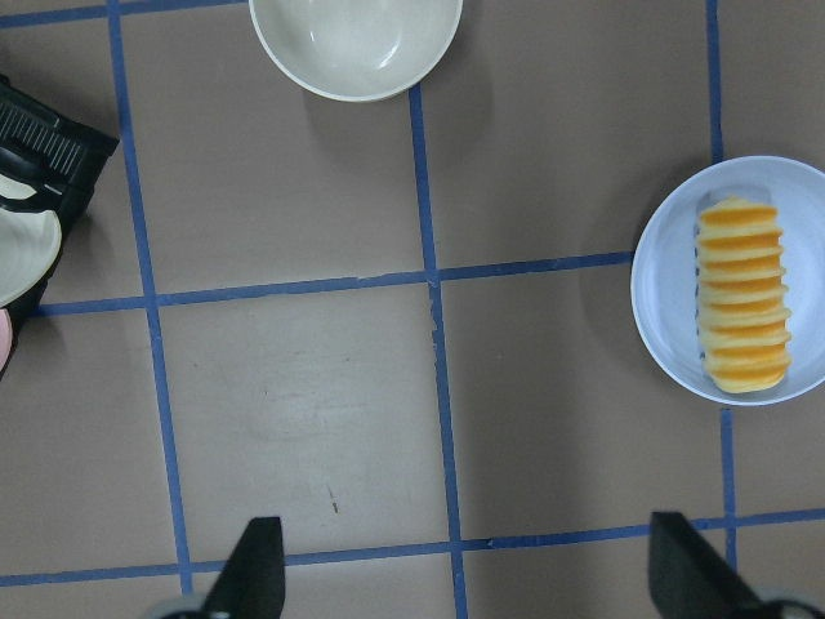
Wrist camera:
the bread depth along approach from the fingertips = 30.7 centimetres
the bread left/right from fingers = 23.8 centimetres to the right
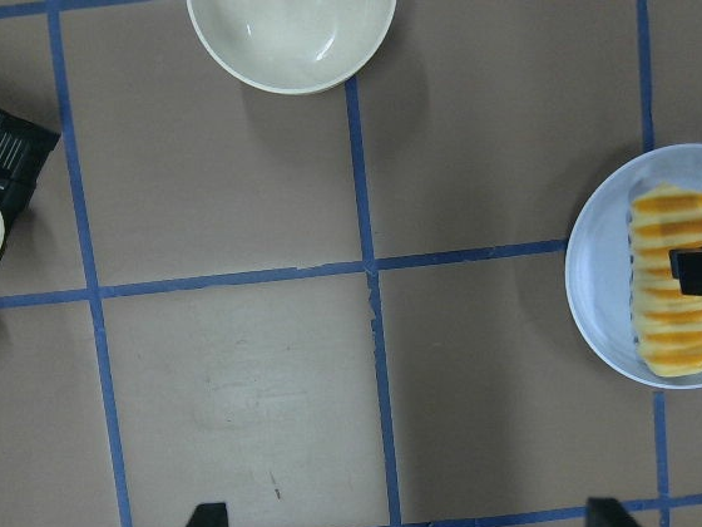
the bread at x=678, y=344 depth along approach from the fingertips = 30.6 centimetres
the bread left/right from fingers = 24.1 centimetres to the right
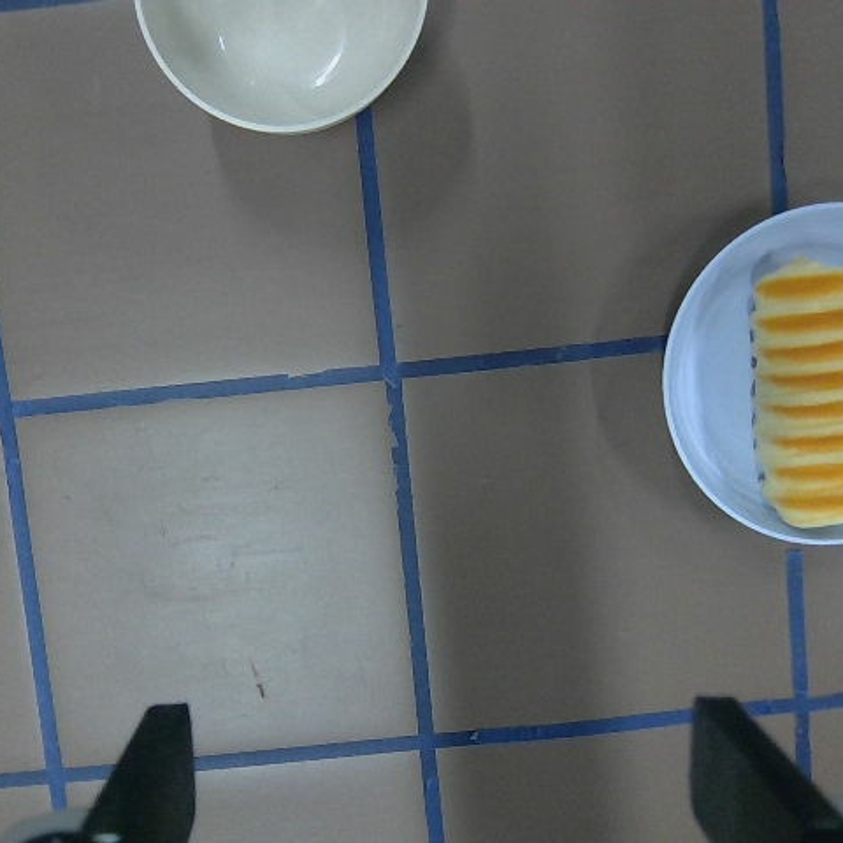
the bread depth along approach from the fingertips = 30.4 centimetres
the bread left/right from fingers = 23.7 centimetres to the right
